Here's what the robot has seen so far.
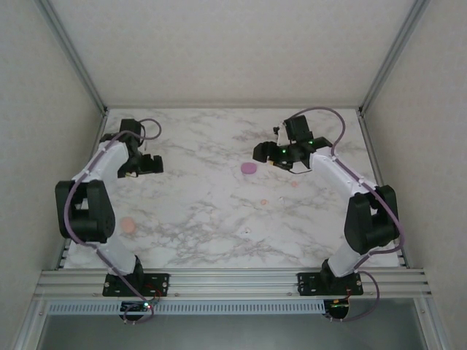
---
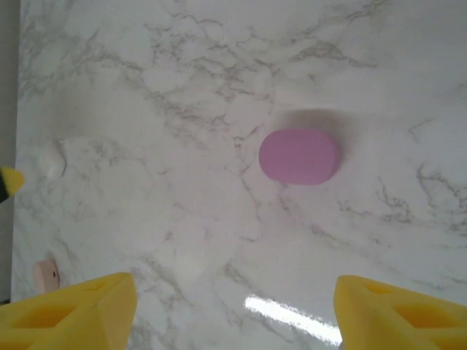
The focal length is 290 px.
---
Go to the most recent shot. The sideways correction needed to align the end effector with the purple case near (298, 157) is 0.05m right.
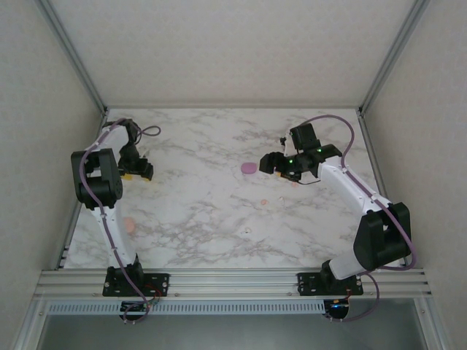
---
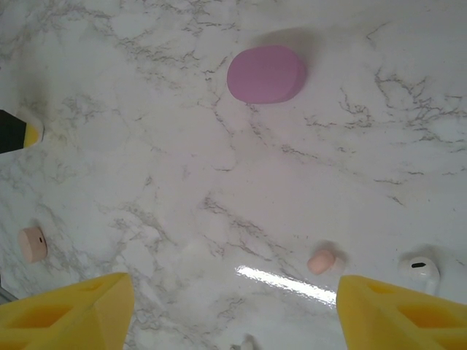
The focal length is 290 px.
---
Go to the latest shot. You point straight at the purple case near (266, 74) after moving 0.02m right and 0.05m up.
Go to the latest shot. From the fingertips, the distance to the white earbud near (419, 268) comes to 0.15m.
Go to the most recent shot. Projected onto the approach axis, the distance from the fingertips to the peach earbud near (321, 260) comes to 0.10m.
